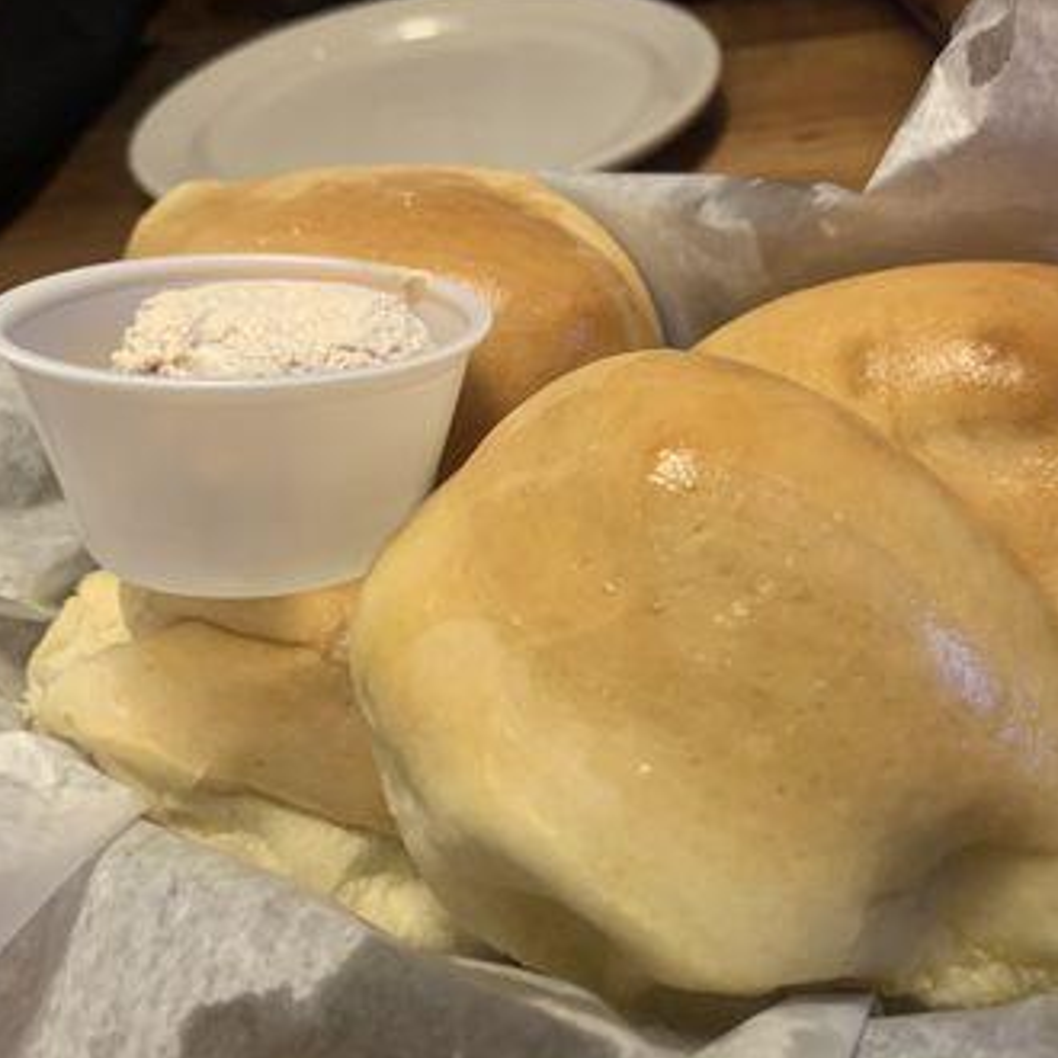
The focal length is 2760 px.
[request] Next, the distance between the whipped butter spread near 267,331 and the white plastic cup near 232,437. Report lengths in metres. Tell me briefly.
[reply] Around 0.019 meters, point to point.
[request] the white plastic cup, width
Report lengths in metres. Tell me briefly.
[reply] Something like 0.055 meters.
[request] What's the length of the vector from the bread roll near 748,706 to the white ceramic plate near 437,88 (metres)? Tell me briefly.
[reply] They're about 0.414 meters apart.
